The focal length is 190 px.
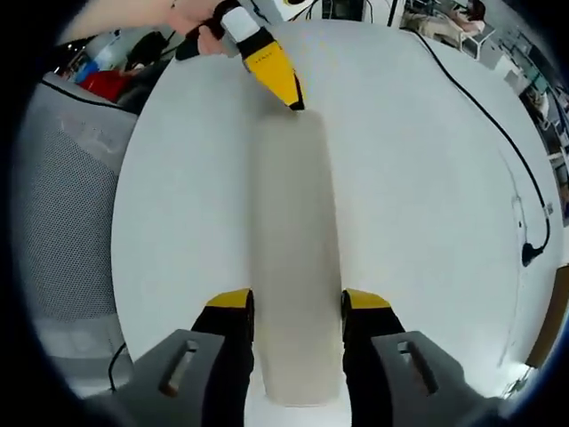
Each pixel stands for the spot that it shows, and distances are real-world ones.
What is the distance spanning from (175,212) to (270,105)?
149mm

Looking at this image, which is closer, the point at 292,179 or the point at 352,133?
the point at 292,179

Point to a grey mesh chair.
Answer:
(68,205)

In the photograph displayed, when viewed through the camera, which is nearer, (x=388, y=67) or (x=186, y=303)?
(x=186, y=303)

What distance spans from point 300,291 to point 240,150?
0.135 m

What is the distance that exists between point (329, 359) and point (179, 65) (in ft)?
1.630

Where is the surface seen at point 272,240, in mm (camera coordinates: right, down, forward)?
(-13, 20, 111)

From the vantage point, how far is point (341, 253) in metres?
0.139

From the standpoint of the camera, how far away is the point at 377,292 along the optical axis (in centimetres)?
12.9

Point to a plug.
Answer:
(531,252)

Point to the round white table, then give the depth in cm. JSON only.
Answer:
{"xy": [419, 205], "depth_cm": 14.3}

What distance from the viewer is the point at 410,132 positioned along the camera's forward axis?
16.2 cm

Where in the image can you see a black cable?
(503, 132)

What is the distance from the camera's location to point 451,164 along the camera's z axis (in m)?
0.149

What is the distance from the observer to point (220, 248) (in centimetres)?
14.7

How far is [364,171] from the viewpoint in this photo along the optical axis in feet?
0.507

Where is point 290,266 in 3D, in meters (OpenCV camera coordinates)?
(-0.002, 0.034, 0.106)

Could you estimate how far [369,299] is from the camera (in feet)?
0.289

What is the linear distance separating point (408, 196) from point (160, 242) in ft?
0.794

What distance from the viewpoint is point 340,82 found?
0.186 m

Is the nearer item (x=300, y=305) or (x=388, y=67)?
(x=300, y=305)
